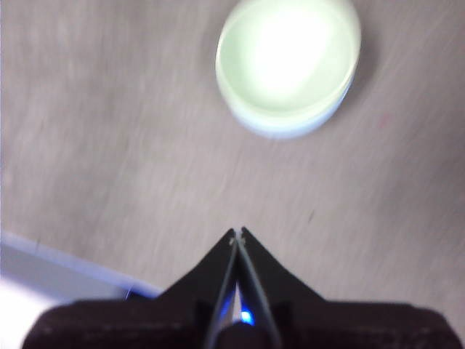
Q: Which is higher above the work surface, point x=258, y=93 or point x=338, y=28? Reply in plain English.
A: It's point x=338, y=28.
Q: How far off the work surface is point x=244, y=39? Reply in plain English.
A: Its height is 5.9 centimetres.
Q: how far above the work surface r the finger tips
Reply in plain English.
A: The tips are 24.9 centimetres up.
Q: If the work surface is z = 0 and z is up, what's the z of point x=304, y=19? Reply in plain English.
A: It's 5.7 centimetres up.
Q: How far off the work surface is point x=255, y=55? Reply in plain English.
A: Its height is 2.9 centimetres.
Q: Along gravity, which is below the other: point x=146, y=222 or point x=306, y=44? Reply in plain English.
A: It's point x=146, y=222.
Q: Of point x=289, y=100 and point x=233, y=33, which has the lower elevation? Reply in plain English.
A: It's point x=289, y=100.
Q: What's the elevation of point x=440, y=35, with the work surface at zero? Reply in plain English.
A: Its height is 0.0 centimetres.
